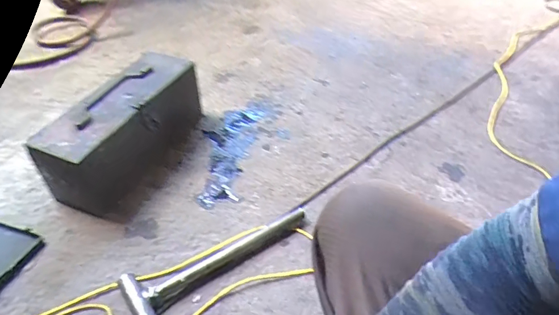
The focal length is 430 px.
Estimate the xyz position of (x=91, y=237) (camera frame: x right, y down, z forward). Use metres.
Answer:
(-0.421, 0.180, 0.954)

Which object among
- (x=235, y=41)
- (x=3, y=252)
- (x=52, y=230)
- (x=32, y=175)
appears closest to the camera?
(x=3, y=252)

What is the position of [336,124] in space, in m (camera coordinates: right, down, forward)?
(0.164, -0.096, 1.225)

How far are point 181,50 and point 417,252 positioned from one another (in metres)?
1.469

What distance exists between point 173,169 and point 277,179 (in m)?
0.264

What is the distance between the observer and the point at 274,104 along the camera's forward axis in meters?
1.291

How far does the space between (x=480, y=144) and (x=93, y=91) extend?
3.764 feet

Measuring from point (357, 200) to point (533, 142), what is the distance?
0.936m

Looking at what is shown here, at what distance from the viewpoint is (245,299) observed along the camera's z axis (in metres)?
0.816

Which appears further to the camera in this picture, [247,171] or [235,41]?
[235,41]

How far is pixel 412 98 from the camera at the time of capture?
1.343 meters

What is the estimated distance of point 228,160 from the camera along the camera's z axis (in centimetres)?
109.8

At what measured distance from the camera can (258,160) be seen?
1127 millimetres

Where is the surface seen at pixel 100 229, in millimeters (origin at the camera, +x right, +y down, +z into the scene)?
(-408, 165, 971)

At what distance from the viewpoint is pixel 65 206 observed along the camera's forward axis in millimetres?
1006

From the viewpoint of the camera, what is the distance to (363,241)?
41.1cm

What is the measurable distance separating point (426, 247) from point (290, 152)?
77.6 cm

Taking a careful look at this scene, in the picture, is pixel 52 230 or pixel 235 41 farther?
pixel 235 41

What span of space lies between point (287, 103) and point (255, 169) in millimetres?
292

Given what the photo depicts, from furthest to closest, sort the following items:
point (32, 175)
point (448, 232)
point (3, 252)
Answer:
point (32, 175)
point (3, 252)
point (448, 232)

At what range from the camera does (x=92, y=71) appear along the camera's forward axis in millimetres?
1476

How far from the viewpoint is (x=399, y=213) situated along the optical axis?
424 mm
